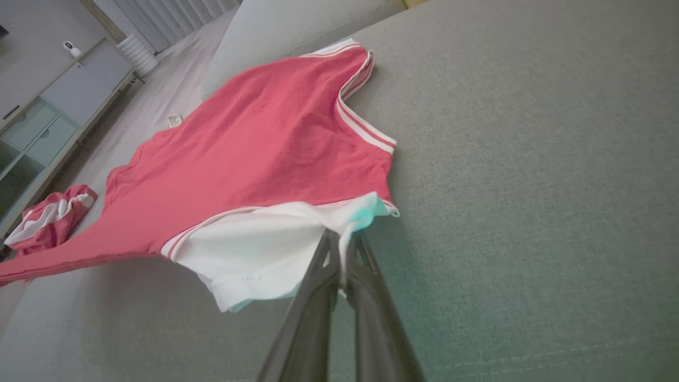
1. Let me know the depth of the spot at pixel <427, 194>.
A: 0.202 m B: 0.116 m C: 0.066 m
A
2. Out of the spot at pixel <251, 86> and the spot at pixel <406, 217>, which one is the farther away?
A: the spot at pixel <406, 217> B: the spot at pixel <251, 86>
B
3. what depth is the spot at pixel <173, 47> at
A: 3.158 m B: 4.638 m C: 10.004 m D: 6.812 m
A
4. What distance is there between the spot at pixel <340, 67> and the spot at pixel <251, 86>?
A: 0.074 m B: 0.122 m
B
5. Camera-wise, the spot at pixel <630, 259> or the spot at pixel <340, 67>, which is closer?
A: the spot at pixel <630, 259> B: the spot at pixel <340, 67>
A
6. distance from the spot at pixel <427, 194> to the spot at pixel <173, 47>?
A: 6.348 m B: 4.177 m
B
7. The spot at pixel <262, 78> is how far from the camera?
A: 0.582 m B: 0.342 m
B
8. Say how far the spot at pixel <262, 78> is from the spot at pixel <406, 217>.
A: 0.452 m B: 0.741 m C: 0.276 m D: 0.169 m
C
